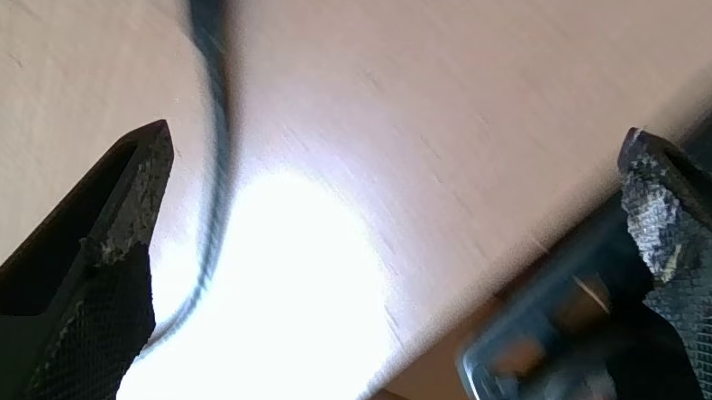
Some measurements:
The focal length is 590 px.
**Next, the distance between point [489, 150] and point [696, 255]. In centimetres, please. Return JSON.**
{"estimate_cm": 8.5}

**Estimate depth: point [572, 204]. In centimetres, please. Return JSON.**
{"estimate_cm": 18.3}

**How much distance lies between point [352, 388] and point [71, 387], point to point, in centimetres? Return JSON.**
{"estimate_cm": 20.8}

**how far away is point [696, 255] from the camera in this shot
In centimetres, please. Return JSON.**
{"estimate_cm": 9.4}

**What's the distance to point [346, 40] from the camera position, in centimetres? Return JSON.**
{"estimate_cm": 15.8}

